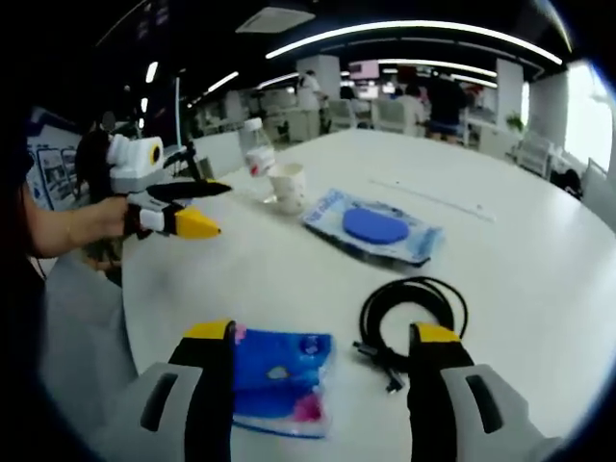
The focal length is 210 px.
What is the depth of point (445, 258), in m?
0.244
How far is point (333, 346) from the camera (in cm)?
17.2
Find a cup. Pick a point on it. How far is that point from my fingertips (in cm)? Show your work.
Where the fingertips would meet: at (334, 317), depth ~ 12.8 cm
Cup: at (287, 177), depth ~ 31.7 cm
Ahead = object depth - fingertip depth = 31.7 - 12.8 = 18.9 cm
Right of the fingertips ~ -6.0 cm
Down from the fingertips ~ -14.7 cm
Distance = sqrt(ahead**2 + right**2 + down**2) = sqrt(18.9**2 + (-6.0)**2 + (-14.7)**2) = 24.7 cm
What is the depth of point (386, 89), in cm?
257.0
